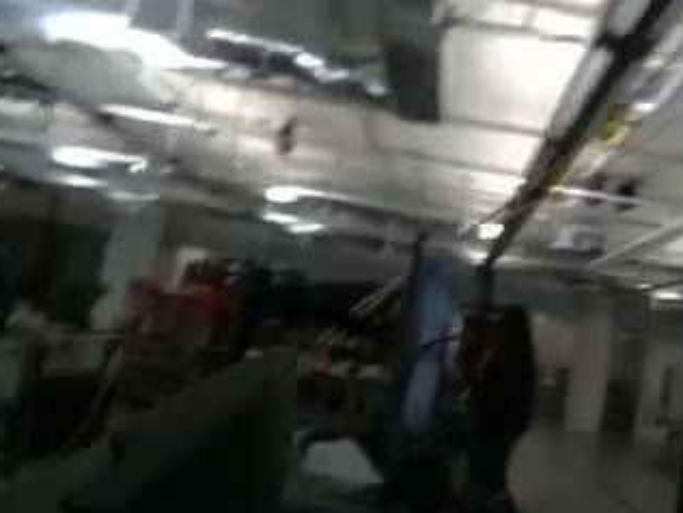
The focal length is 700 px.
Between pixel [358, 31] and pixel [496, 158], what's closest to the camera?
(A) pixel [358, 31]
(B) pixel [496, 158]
(A)
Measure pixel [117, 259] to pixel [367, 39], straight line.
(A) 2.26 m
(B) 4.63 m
(A)
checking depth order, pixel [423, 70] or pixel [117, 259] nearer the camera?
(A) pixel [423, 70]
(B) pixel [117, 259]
(A)
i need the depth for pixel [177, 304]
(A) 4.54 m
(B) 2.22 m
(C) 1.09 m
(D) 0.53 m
(A)
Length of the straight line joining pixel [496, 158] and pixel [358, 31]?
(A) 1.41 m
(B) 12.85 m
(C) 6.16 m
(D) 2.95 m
(A)
